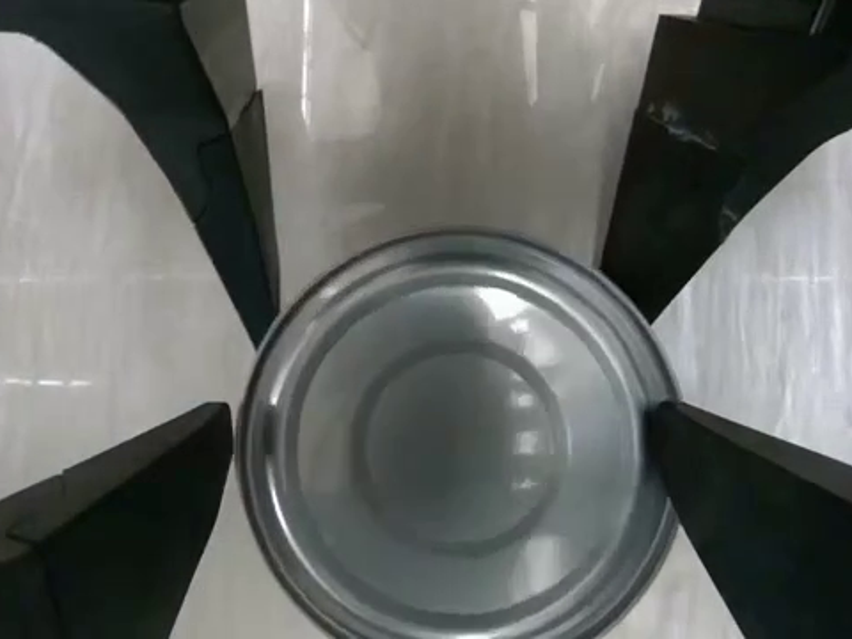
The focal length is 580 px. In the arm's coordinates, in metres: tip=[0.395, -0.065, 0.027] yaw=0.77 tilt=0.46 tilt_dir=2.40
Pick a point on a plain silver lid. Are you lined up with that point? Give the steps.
Plain silver lid: pixel (462, 513)
Going straight down, the gripper lands at: (446, 426)
Offset right in the image ≈ 0.002 m
Offset up in the image ≈ -0.015 m
Image right, in the arm's axes = (cos(yaw), sin(yaw)) = (cos(0.77), sin(0.77)) = (0.718, 0.696)
Image up, in the arm's axes = (-sin(yaw), cos(yaw)) = (-0.696, 0.718)
Move = offset right × image right + offset up × image up = 0.002 × (0.718, 0.696) + (-0.015) × (-0.696, 0.718) = (0.012, -0.009) m
Goal = tip + move = (0.395, -0.065) + (0.012, -0.009) = (0.407, -0.074) m
Distance to move = √(0.012² + (-0.009)²) = 0.015 m
Lined up (within 0.02 m)? 0.015 < 0.02, so yes
